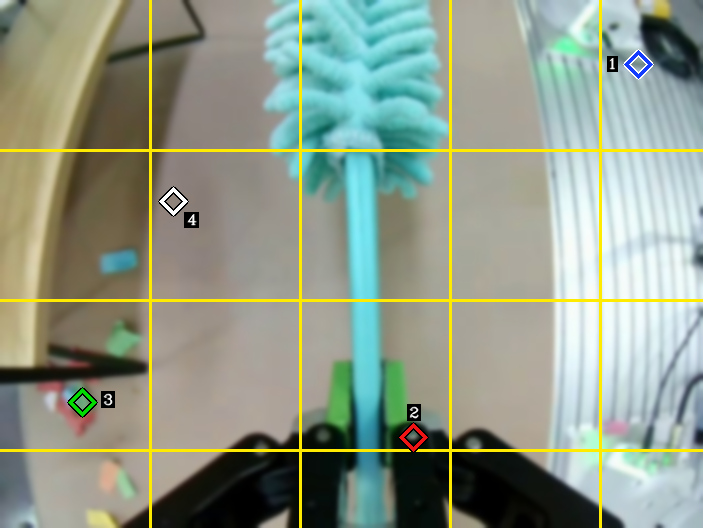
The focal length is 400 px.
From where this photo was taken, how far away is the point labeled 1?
I'd say 21.1 in.
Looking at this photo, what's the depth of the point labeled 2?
Close to 4.0 in.
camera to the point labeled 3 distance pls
The camera is 13.8 in from the point labeled 3.
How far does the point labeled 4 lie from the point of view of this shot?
Looks like 15.1 in.
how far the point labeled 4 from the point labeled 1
Somewhere around 31.4 in.
